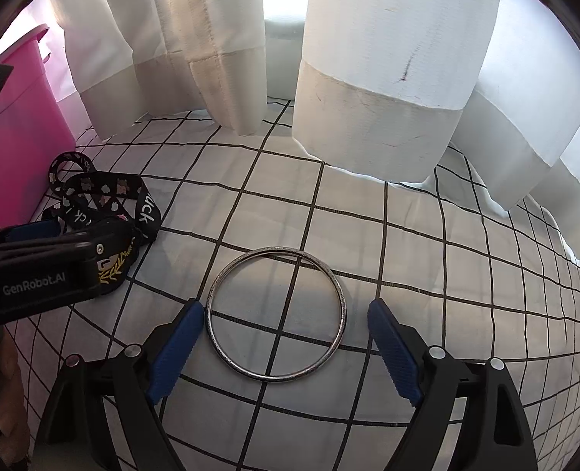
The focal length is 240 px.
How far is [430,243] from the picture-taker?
0.441 feet

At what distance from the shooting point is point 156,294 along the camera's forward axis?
116mm

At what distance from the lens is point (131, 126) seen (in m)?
0.201

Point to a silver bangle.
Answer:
[276,316]

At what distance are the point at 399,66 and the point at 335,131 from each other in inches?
2.37

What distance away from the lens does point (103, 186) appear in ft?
0.478

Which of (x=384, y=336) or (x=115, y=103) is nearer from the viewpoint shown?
(x=384, y=336)

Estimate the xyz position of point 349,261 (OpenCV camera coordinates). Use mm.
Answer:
(33, 14, 128)

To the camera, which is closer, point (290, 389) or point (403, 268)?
point (290, 389)

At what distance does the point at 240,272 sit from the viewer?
12.4 centimetres

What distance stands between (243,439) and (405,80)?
191 millimetres

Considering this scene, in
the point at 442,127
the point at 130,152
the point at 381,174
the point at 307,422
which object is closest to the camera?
the point at 307,422

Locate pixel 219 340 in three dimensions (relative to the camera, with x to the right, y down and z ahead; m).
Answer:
(-0.035, 0.052, 0.106)

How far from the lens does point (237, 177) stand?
15.6 centimetres

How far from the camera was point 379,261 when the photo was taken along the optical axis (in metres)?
0.128

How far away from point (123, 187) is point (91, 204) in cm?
4.4

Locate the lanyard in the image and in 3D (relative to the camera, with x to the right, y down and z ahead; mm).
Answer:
[105, 199], at (-151, -32, 149)

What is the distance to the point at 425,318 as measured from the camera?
11.2 centimetres

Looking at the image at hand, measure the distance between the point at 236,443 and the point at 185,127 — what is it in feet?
0.793
